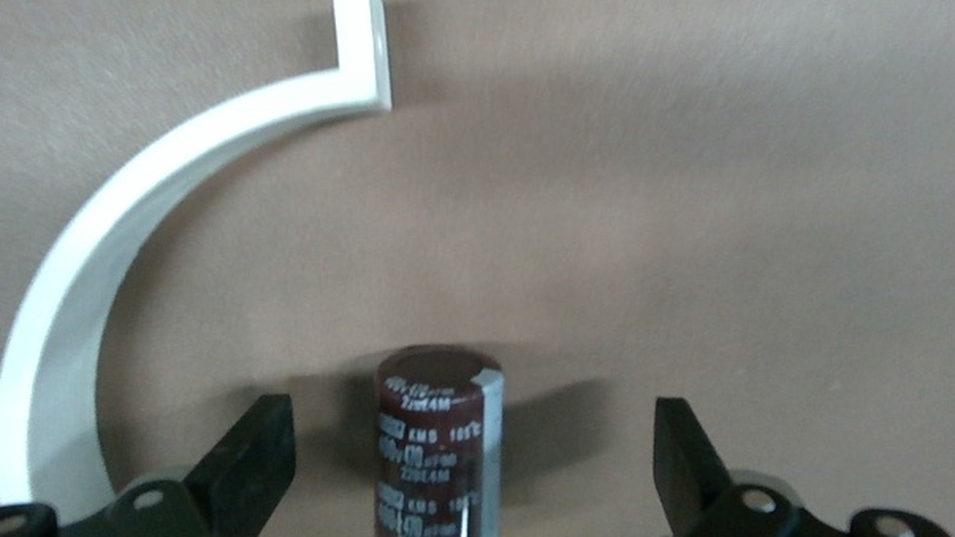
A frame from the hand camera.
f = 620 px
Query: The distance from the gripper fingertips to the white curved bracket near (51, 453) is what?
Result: About 3.7 inches straight-line.
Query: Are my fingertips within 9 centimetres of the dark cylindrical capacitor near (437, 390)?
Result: Yes
